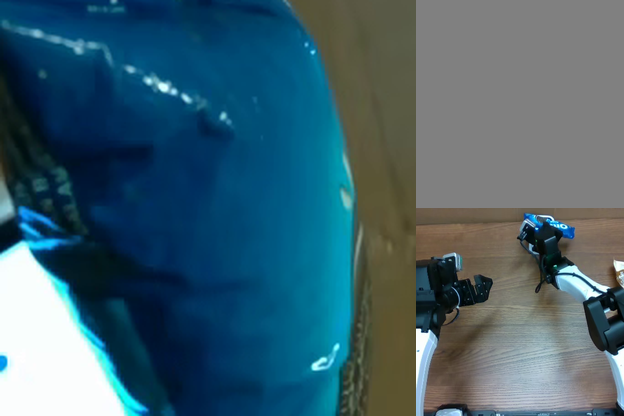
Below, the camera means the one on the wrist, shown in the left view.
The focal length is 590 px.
Where along the depth axis is point 148,402, counting from the camera?
Answer:
Roughly 6.3 centimetres.
Where along the depth axis is the blue packet @ 207,225, counting from the camera?
Answer:
Roughly 5.8 centimetres.
Where along the depth axis is point 10,302, counting from the camera?
Answer:
Roughly 12.7 centimetres.
Where along the depth axis is point 340,356, counting from the camera?
Answer:
Roughly 6.7 centimetres.
Where along the depth axis is point 411,243, counting from the camera?
Answer:
Roughly 21.7 centimetres.
Where along the depth axis is point 22,194, counting from the camera?
Answer:
Roughly 6.0 centimetres.
